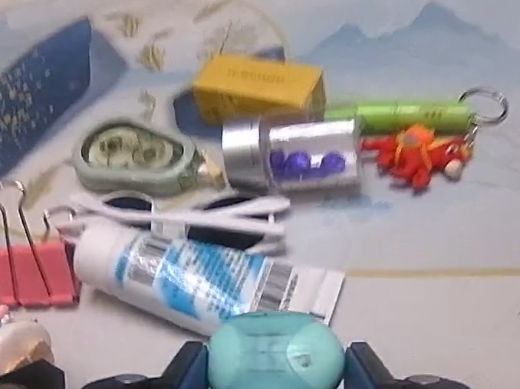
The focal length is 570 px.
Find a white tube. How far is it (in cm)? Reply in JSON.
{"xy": [195, 285], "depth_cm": 25.0}
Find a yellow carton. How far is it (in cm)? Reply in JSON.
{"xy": [233, 84], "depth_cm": 31.6}
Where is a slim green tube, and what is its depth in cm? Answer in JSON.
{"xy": [382, 119], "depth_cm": 30.7}
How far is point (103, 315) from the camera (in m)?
0.276
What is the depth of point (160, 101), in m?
0.367
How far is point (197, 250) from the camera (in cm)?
25.7
